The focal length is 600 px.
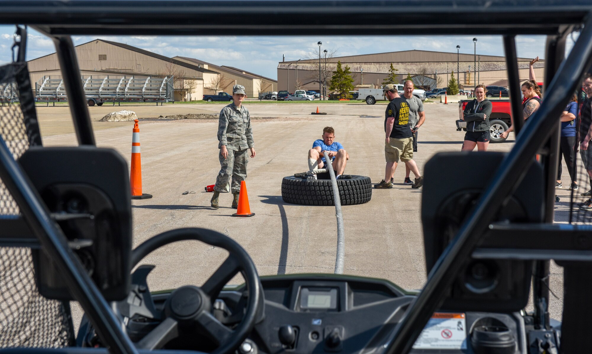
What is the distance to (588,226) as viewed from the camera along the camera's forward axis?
4.37ft

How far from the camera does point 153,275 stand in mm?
5348

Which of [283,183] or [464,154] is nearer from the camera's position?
[464,154]

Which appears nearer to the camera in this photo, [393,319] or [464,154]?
[464,154]

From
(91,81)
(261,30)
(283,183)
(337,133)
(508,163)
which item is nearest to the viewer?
(508,163)

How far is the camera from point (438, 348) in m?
2.06

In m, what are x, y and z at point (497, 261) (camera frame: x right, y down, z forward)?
(0.46, 0.19, 1.36)

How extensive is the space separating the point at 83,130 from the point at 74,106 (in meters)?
0.10

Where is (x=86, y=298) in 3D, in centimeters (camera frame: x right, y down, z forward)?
(-46, 26, 131)

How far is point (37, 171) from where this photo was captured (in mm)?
1404

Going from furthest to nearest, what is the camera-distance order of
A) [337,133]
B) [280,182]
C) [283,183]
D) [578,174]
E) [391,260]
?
1. [337,133]
2. [280,182]
3. [283,183]
4. [391,260]
5. [578,174]

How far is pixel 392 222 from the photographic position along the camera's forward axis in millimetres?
7652

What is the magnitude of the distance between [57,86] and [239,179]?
1281 inches

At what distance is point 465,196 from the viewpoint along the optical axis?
4.44ft

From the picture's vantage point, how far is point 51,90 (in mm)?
41688

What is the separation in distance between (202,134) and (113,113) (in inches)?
425

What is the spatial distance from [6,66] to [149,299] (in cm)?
94

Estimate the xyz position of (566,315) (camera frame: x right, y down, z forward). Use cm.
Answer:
(74, 38, 165)

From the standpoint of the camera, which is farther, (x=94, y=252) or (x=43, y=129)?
(x=43, y=129)

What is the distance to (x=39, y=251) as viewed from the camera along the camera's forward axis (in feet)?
4.75

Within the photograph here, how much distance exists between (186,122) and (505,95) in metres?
29.6

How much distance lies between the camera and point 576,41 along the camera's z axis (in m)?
1.23

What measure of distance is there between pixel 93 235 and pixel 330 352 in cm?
97
